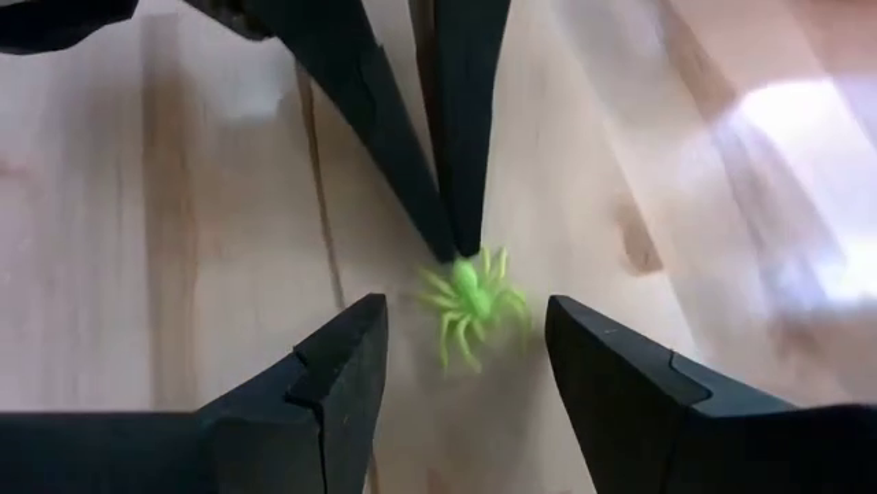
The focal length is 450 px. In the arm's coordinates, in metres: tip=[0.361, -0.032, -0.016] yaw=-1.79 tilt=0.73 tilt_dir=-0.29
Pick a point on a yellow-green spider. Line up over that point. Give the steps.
Yellow-green spider: pixel (476, 297)
Spot straight below the gripper: (478, 319)
Offset right in the picture ≈ -0.002 m
Offset up in the picture ≈ 0.004 m
Picture right, in the arm's axes = (cos(yaw), sin(yaw)) = (cos(-1.79), sin(-1.79)) = (-0.217, -0.976)
Picture up, in the arm's axes = (-sin(yaw), cos(yaw)) = (0.976, -0.217)
Move = offset right × picture right + offset up × picture up = -0.002 × (-0.217, -0.976) + 0.004 × (0.976, -0.217) = (0.004, 0.001) m
Target = tip + move = (0.361, -0.032) + (0.004, 0.001) = (0.365, -0.031) m
Length of the move = √(0.004² + 0.001²) = 0.004 m
Already lined up (within 0.02 m)? 0.004 < 0.02, so yes
